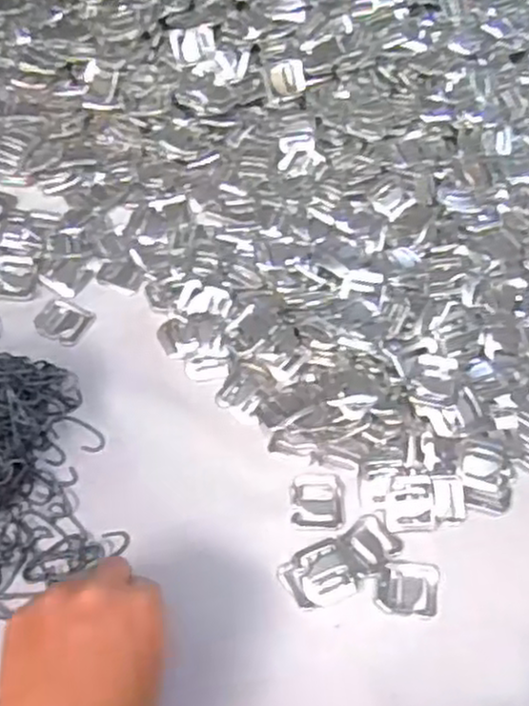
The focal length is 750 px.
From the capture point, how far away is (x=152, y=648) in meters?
0.333

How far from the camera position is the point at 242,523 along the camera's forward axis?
1.490 ft

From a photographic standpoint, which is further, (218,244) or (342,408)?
(218,244)

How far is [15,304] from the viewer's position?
548mm

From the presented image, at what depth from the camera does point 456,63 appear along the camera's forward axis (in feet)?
2.114

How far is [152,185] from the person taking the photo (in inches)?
24.07

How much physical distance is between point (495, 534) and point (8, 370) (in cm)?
30.9

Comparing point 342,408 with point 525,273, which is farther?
point 525,273

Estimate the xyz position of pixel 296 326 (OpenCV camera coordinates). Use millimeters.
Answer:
(22, -18, 511)

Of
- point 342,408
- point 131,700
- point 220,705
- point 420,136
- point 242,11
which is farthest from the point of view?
point 242,11

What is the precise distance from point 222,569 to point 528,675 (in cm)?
17.9

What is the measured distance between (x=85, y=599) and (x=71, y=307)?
262 millimetres

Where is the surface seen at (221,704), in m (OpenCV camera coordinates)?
(-0.023, 0.188, 0.390)

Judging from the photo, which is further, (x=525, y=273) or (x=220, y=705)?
(x=525, y=273)

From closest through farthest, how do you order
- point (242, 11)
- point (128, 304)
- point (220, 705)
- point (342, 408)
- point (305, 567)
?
1. point (220, 705)
2. point (305, 567)
3. point (342, 408)
4. point (128, 304)
5. point (242, 11)

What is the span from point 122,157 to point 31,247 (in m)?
0.114

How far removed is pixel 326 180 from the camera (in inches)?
24.00

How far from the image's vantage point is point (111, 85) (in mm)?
645

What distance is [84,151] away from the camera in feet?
2.061

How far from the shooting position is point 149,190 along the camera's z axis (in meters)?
0.610

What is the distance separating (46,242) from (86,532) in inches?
9.16

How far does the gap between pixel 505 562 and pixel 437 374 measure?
0.121 m

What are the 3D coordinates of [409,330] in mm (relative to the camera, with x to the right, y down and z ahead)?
(96, -15, 497)
